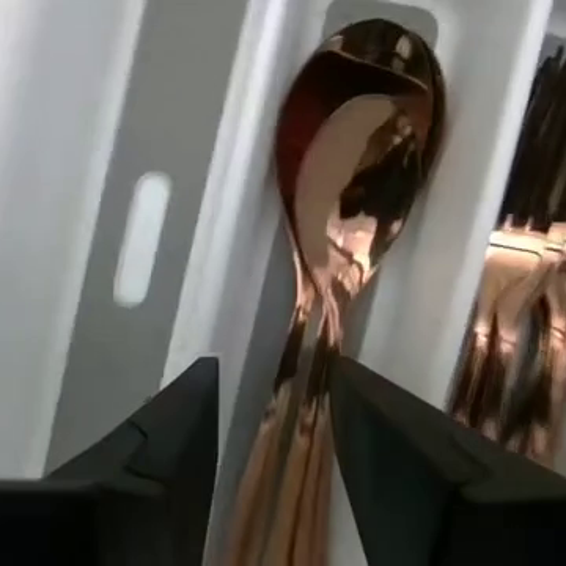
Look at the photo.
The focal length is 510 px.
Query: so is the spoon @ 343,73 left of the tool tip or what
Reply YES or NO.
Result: NO
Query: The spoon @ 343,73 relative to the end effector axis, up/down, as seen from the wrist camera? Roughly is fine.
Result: up: 6cm
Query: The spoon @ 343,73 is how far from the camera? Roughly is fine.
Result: 13cm
